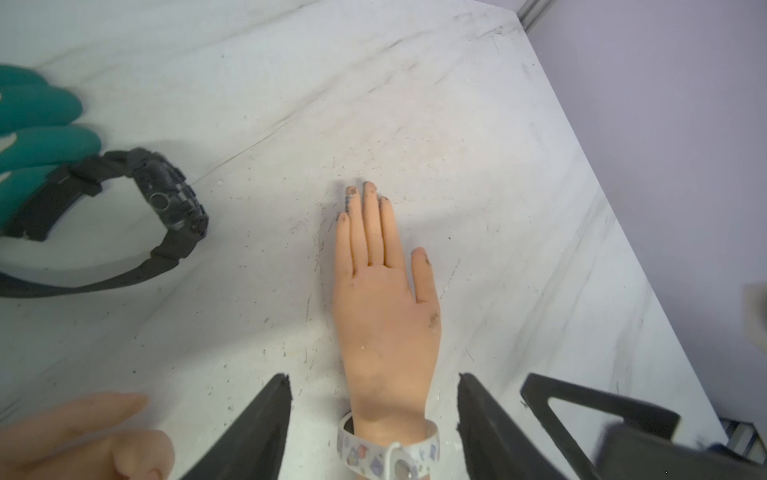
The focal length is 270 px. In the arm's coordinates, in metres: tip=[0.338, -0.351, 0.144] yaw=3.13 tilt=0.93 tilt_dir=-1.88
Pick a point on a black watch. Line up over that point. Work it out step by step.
Black watch: pixel (166, 199)
Spot straight below the gripper: (316, 374)
Offset right in the picture ≈ -0.103 m
Offset up in the picture ≈ 0.089 m
Picture right, in the arm's axes = (cos(yaw), sin(yaw)) = (cos(3.13), sin(3.13)) = (-1.000, 0.012)
Picture up, in the arm's axes = (-sin(yaw), cos(yaw)) = (-0.012, -1.000)
Move = offset right · picture right + offset up · picture up = -0.103 · (-1.000, 0.012) + 0.089 · (-0.012, -1.000) = (0.102, -0.090) m
Goal = tip + move = (0.338, -0.351) + (0.102, -0.090) = (0.440, -0.441) m
Length of the move = √(0.102² + (-0.090)²) = 0.136 m
Lined up to begin with (within 0.02 m)? 0.136 ≥ 0.02, so no
